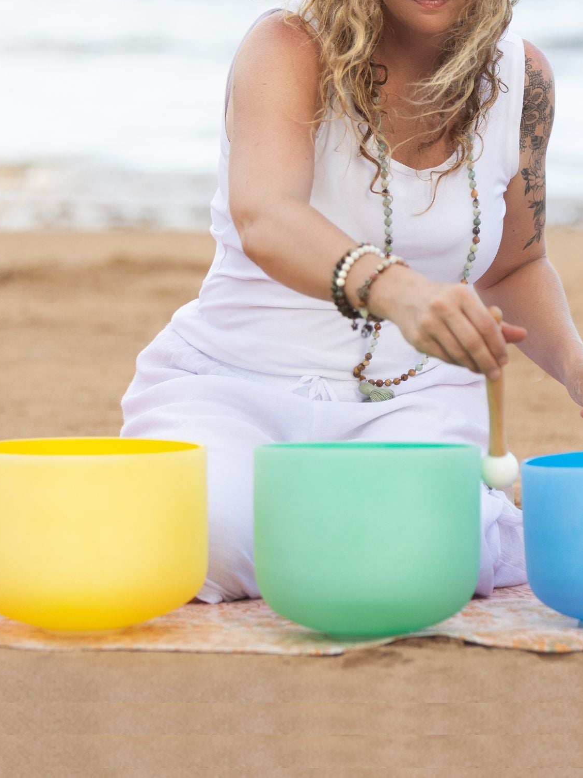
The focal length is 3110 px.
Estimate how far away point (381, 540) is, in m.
4.293
